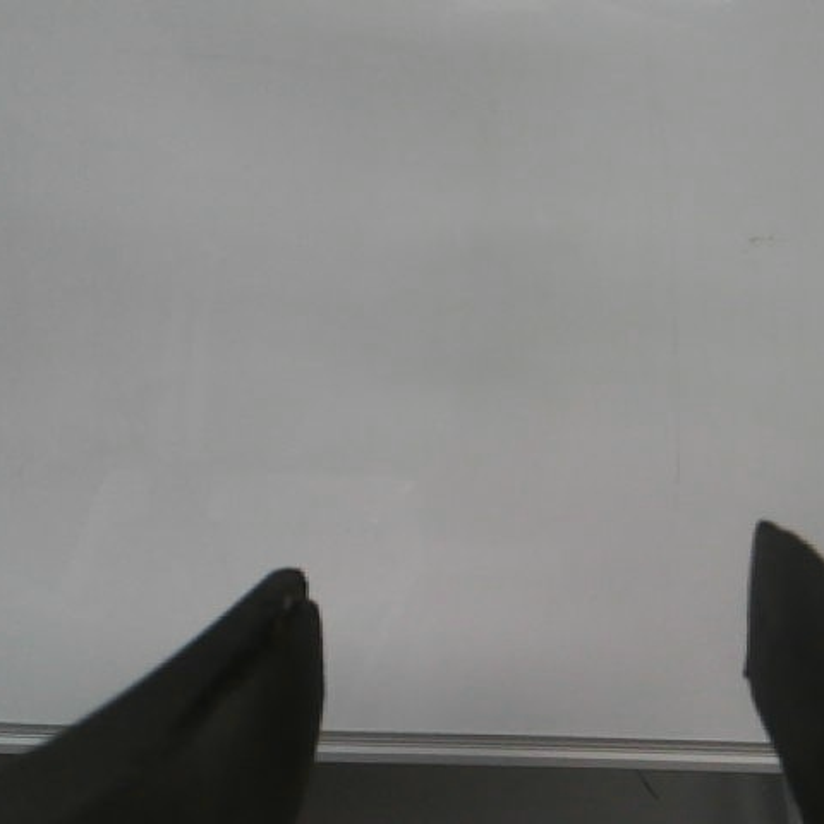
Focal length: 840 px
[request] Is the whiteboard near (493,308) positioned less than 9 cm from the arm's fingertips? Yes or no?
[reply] no
